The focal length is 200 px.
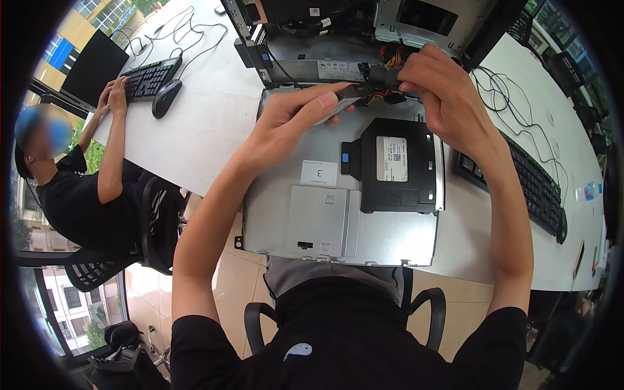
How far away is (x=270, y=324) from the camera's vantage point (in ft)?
1.555

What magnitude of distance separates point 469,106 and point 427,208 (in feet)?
0.523

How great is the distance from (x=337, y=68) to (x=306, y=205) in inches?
8.10

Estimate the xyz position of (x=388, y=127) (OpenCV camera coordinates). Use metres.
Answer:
(0.104, -0.095, 0.260)

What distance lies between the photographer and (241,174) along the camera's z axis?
226 millimetres

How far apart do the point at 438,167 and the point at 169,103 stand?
21.51 inches

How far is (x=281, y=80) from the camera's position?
28.6cm

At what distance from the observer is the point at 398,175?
0.842 feet

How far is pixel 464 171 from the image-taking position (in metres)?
0.254

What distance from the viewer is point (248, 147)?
0.695 ft

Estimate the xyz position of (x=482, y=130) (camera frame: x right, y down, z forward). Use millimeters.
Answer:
(164, -62, 137)

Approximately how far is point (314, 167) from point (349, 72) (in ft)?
0.512

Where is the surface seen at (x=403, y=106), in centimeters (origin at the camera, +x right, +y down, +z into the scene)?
(13.2, -13.2, 25.9)

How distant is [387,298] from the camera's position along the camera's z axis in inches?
16.39

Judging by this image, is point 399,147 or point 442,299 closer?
point 399,147

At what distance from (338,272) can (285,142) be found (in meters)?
0.378

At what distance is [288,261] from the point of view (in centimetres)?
52.1

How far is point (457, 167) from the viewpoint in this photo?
258 mm

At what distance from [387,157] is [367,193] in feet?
0.190
